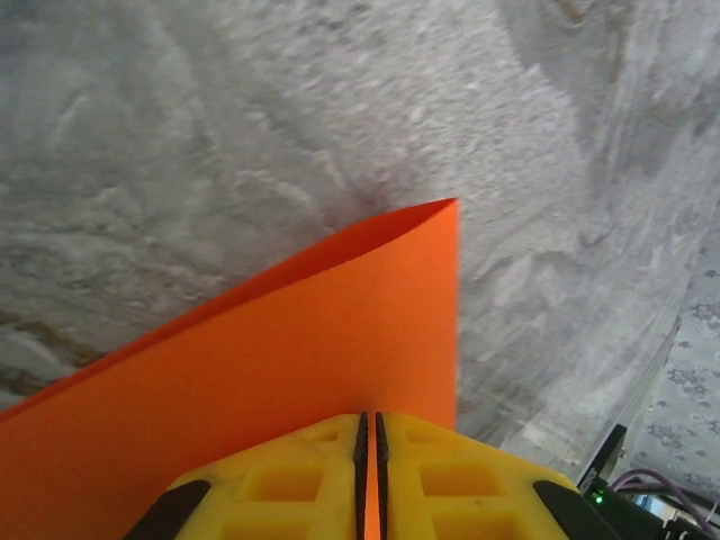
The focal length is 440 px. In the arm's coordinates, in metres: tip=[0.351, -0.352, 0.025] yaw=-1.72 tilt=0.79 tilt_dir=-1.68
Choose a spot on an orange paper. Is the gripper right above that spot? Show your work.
Orange paper: at (343, 329)
Going straight down, the gripper lands at: (337, 411)
Offset right in the image ~ -0.003 m
Offset up in the image ~ 0.026 m
Image right, in the arm's axes = (cos(yaw), sin(yaw)) = (cos(-1.72), sin(-1.72)) = (-0.149, -0.989)
Image up, in the arm's axes = (-sin(yaw), cos(yaw)) = (0.989, -0.149)
Move = offset right * image right + offset up * image up = -0.003 * (-0.149, -0.989) + 0.026 * (0.989, -0.149) = (0.026, -0.001) m
New position = tip + move = (0.351, -0.352) + (0.026, -0.001) = (0.377, -0.353) m
Length of the move = sqrt(0.026**2 + (-0.001)**2) = 0.026 m
Lined up (within 0.02 m)? 0.026 >= 0.02, so no
